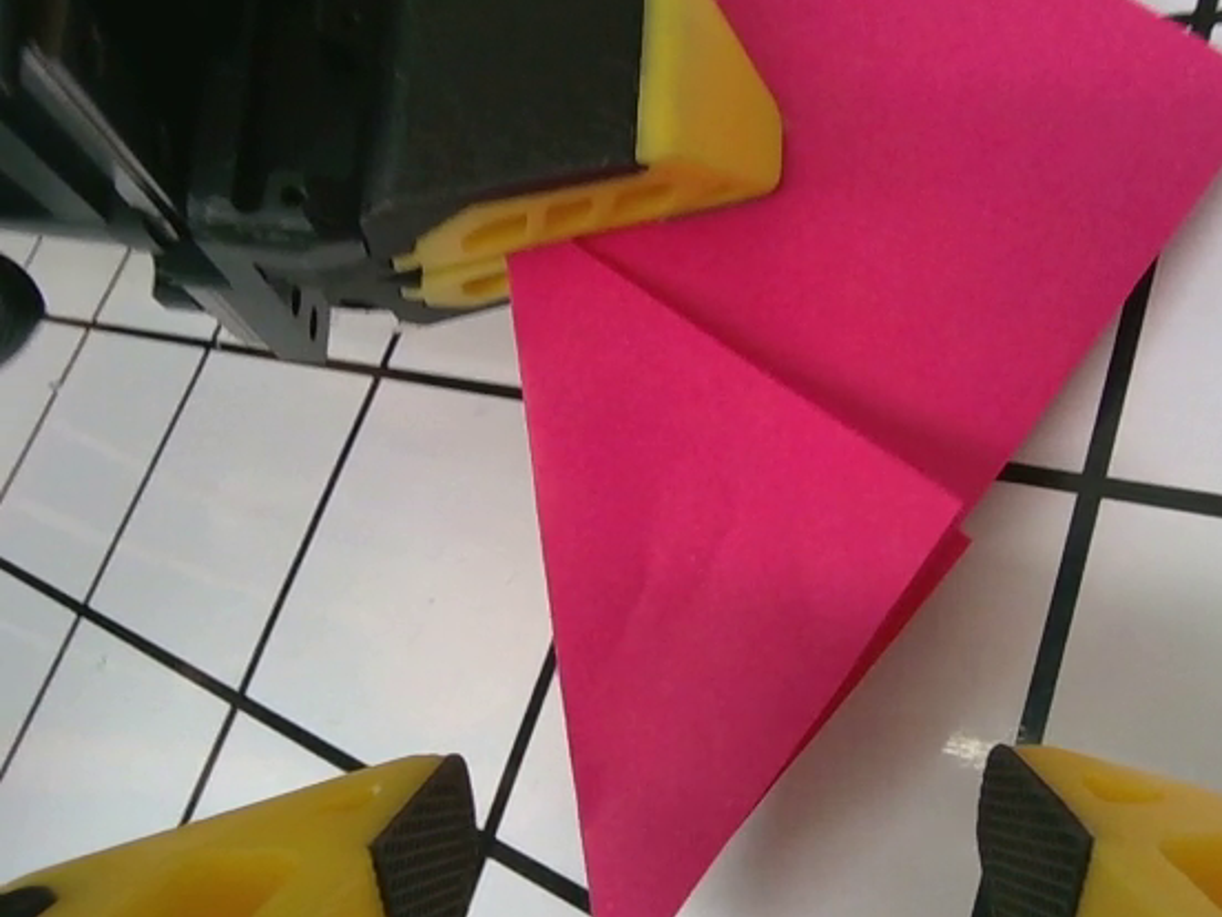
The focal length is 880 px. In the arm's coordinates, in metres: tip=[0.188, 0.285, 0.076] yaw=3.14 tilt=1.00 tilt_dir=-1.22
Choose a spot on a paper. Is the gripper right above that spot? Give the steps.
Paper: pixel (1006, 134)
Going straight down, the gripper lands at: (918, 829)
Error right in the image ~ 0.039 m
Error up in the image ~ 0.114 m
Image right, in the arm's axes = (cos(yaw), sin(yaw)) = (cos(3.14), sin(3.14)) = (-1.000, 0.002)
Image up, in the arm's axes = (-sin(yaw), cos(yaw)) = (-0.002, -1.000)
Move = error right * image right + error up * image up = 0.039 * (-1.000, 0.002) + 0.114 * (-0.002, -1.000) = (-0.039, -0.114) m
Target = tip + move = (0.188, 0.285) + (-0.039, -0.114) = (0.149, 0.171) m
Length of the move = sqrt((-0.039)**2 + (-0.114)**2) = 0.120 m
Lined up (within 0.02 m)? 0.120 >= 0.02, so no
